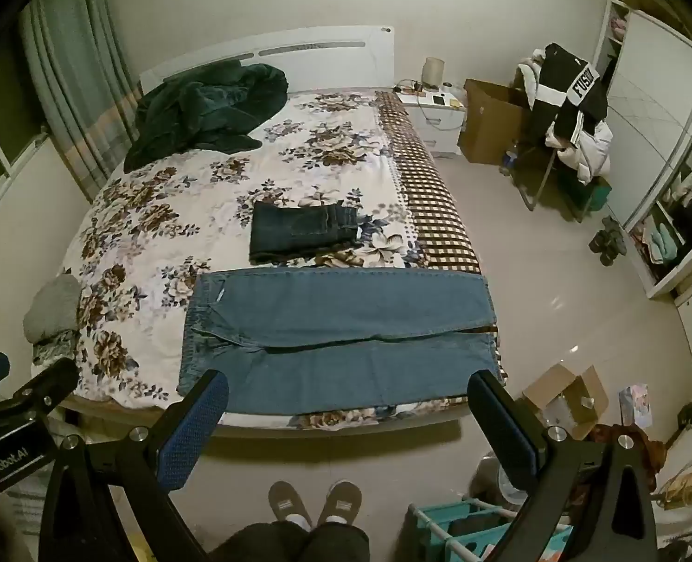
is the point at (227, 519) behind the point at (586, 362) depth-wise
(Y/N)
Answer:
N
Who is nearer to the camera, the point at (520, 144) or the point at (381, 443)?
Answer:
point at (381, 443)
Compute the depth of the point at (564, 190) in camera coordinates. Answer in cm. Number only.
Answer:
150.2
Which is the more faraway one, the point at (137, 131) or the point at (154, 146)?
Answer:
point at (137, 131)
